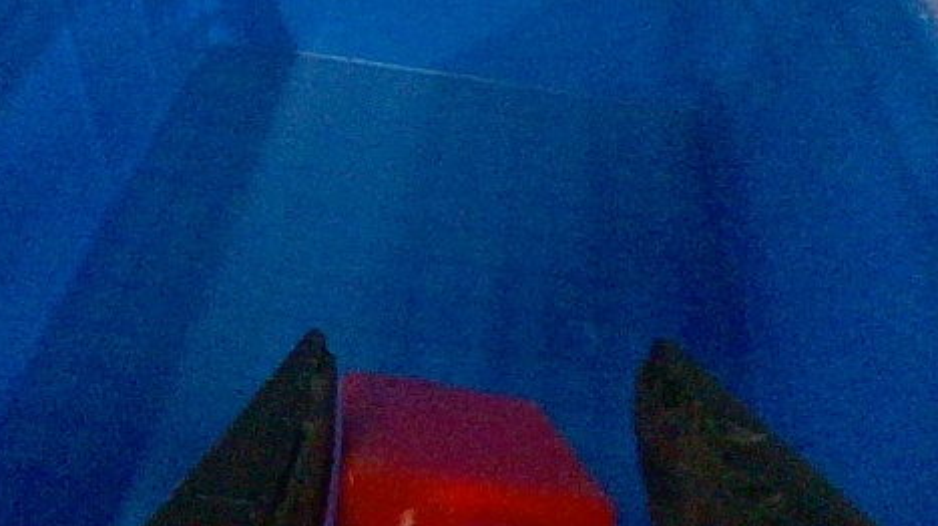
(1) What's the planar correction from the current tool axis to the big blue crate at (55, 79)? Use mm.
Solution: left 139 mm; down 47 mm
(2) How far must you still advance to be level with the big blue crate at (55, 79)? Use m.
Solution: 0.197 m
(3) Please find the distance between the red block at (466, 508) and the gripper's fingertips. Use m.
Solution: 0.022 m
